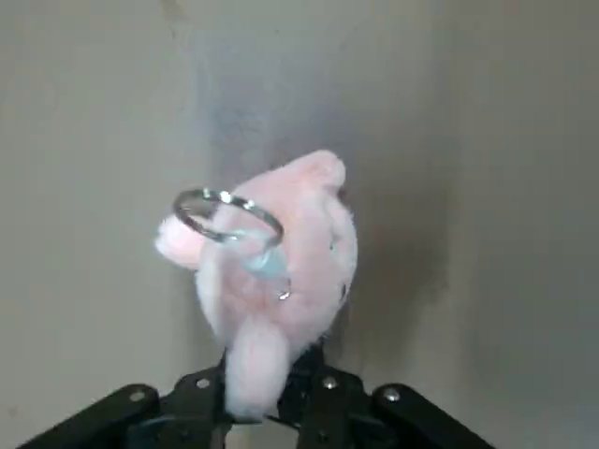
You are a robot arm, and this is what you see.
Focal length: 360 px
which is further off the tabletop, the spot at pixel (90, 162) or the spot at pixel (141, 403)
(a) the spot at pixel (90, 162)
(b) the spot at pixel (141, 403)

b

